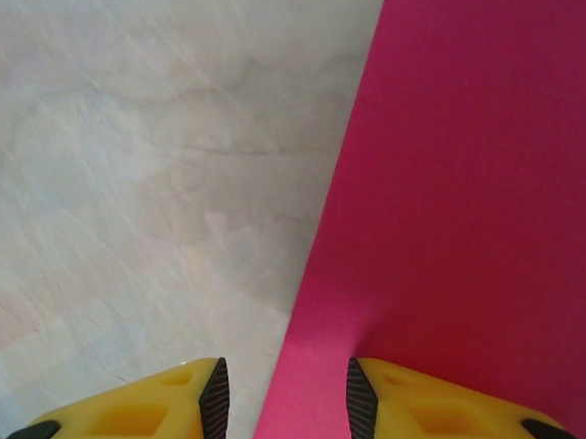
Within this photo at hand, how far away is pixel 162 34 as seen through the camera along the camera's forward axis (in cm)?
9.2

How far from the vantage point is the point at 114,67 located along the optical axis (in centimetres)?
10.4

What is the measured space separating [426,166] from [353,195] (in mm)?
15

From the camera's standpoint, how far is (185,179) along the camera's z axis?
105 mm

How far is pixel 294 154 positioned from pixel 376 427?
53 mm

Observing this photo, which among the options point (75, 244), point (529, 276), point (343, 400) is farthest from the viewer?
point (75, 244)

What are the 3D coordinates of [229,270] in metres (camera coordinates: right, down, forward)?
(-0.017, 0.014, 0.108)

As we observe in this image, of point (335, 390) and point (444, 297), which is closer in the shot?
point (444, 297)

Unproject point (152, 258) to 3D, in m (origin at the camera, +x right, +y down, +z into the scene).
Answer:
(-0.045, 0.012, 0.126)

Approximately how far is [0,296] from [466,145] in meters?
0.255

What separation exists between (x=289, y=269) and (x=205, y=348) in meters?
0.051

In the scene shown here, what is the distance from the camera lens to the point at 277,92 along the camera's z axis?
0.267ft

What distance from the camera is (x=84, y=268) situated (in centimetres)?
15.3

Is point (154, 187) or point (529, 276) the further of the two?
point (154, 187)

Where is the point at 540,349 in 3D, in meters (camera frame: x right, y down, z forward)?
(0.043, 0.022, 0.070)

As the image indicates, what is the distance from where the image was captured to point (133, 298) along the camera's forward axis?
5.56 inches

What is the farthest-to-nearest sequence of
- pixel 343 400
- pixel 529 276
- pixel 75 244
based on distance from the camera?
pixel 75 244, pixel 343 400, pixel 529 276

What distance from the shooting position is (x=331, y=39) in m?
0.072

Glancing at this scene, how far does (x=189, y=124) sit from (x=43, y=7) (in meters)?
0.060

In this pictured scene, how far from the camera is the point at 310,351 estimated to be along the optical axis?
0.326ft

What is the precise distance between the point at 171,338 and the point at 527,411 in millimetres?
108

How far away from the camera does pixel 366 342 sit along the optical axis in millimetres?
88

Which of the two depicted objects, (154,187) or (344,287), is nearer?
(344,287)
